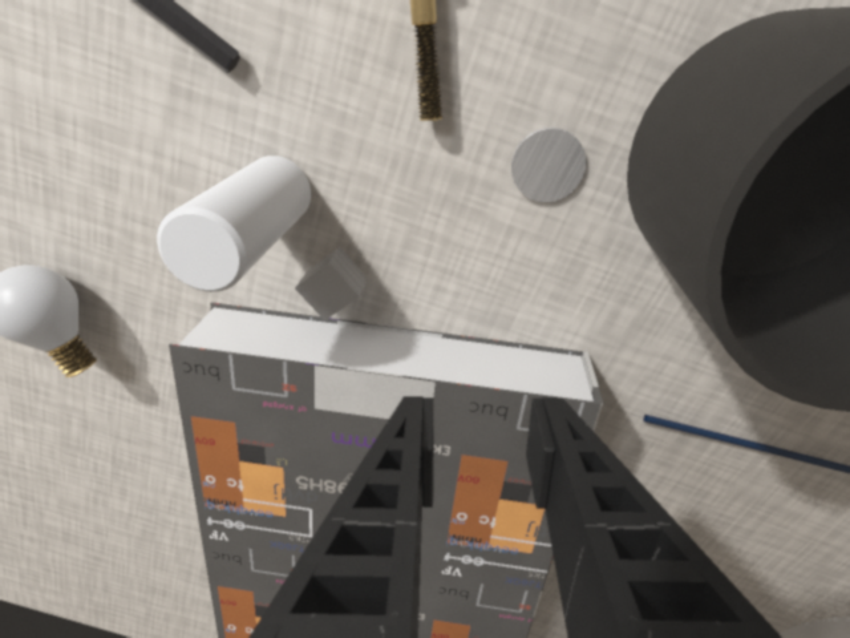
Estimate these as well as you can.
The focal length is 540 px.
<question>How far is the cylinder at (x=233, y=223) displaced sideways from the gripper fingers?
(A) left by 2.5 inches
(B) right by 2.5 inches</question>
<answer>(A) left by 2.5 inches</answer>
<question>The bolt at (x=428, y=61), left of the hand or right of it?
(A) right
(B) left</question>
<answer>(B) left</answer>
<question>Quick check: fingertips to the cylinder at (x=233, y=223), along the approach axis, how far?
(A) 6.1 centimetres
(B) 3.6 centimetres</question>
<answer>(B) 3.6 centimetres</answer>
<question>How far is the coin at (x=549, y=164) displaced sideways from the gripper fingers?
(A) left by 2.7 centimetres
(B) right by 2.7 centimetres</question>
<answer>(B) right by 2.7 centimetres</answer>
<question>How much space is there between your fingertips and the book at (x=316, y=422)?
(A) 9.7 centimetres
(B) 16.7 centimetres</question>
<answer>(A) 9.7 centimetres</answer>
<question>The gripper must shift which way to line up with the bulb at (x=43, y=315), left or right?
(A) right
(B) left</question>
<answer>(B) left</answer>
